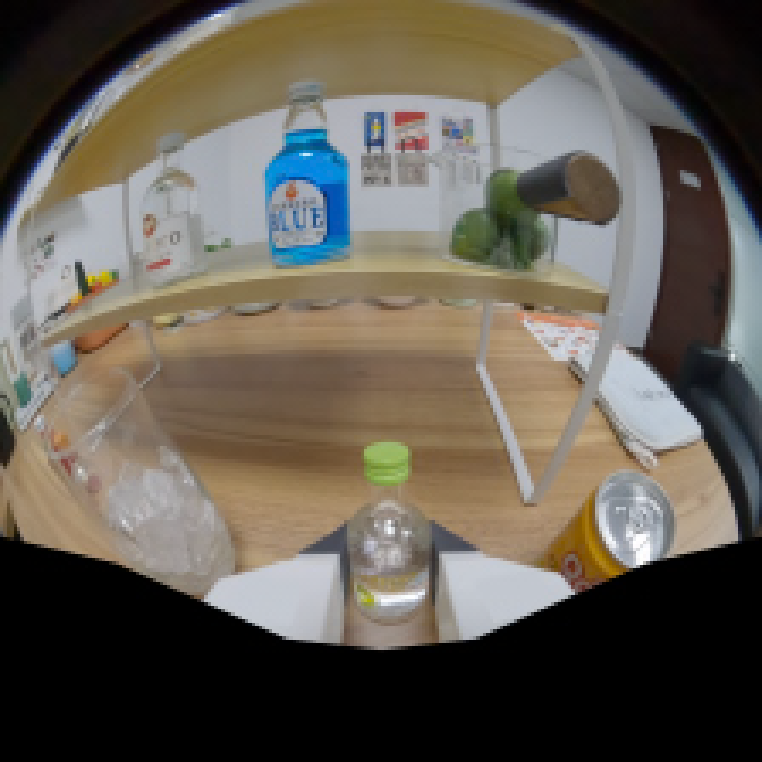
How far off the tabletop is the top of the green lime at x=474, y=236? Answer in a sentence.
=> Measured up from the tabletop, the highest point of the green lime at x=474, y=236 is at 18.3 centimeters.
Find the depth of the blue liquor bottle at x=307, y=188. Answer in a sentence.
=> The depth of the blue liquor bottle at x=307, y=188 is 9.9 centimeters.
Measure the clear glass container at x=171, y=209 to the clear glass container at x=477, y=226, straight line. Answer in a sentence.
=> The segment joining the clear glass container at x=171, y=209 and the clear glass container at x=477, y=226 has a length of 15.1 centimeters.
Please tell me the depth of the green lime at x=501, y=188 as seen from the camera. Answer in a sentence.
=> The green lime at x=501, y=188 appears at a camera distance of 8.9 centimeters.
